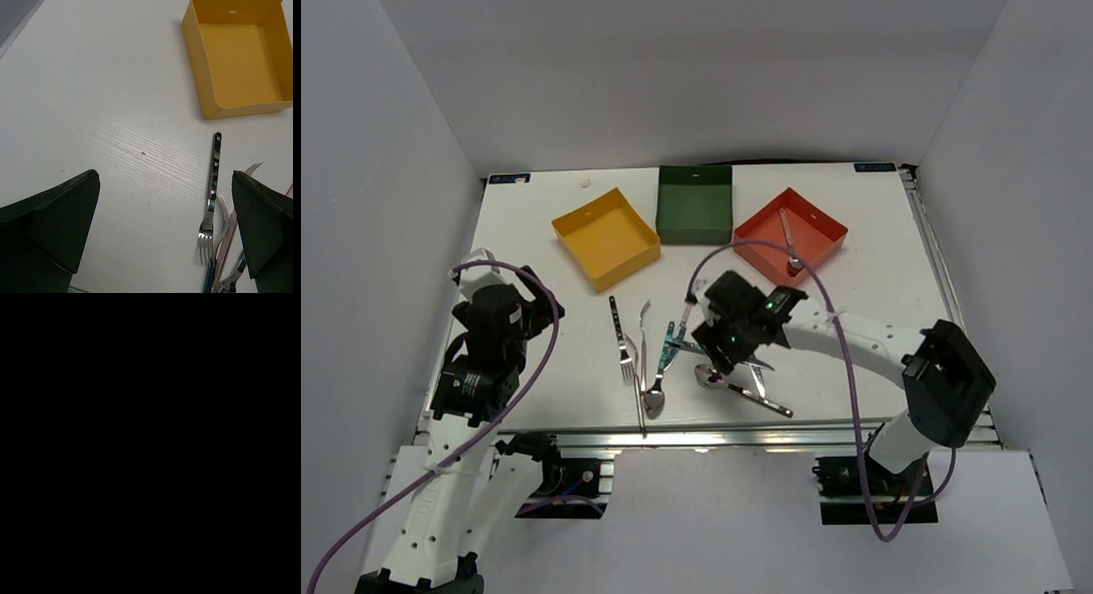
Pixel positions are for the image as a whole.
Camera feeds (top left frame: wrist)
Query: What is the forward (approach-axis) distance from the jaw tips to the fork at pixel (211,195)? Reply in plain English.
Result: For the fingertips to be even with the fork at pixel (211,195), the arm must advance 4.1 in.
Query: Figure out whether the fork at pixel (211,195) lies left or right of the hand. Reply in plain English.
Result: The lateral correction needed for the fork at pixel (211,195) is to the right.
